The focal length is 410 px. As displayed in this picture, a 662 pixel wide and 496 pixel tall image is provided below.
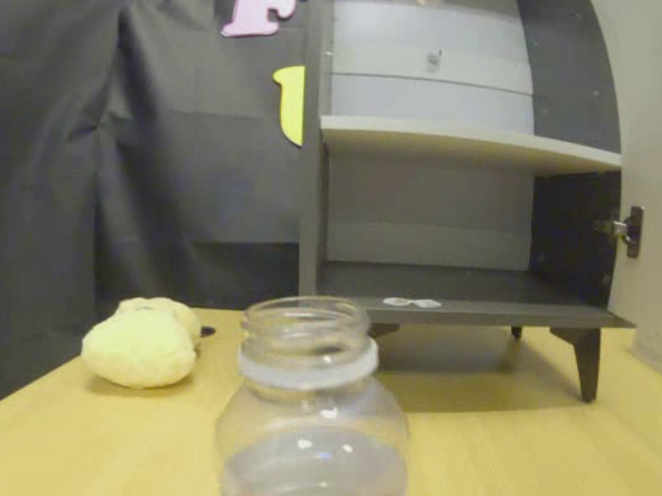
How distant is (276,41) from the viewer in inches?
44.78

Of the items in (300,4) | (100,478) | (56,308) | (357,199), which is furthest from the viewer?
(300,4)

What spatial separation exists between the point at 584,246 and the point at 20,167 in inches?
44.25

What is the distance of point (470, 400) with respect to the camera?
462mm

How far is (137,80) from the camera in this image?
1.003 meters

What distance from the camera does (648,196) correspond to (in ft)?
1.107

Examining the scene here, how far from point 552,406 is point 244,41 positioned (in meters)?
1.323

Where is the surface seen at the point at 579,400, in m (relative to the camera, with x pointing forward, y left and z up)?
(0.447, -0.350, -0.224)

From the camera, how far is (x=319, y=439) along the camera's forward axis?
10.0 centimetres

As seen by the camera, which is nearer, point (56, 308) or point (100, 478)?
point (100, 478)

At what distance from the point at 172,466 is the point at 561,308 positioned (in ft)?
1.551

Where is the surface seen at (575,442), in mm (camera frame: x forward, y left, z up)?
(348, -285, -236)

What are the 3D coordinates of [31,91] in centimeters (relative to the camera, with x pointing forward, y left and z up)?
(74.5, 73.7, 49.1)

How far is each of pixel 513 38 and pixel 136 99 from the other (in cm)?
97.5

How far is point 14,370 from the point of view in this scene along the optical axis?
66.2cm

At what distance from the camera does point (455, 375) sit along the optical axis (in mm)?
538

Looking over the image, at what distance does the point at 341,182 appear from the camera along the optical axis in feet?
2.148

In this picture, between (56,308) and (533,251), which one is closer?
(533,251)

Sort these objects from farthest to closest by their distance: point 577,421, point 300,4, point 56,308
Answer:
point 300,4
point 56,308
point 577,421

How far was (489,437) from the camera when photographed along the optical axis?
37.4 centimetres

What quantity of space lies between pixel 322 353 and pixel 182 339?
0.426 m

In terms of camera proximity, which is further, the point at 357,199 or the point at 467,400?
the point at 357,199

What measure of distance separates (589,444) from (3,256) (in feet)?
3.628
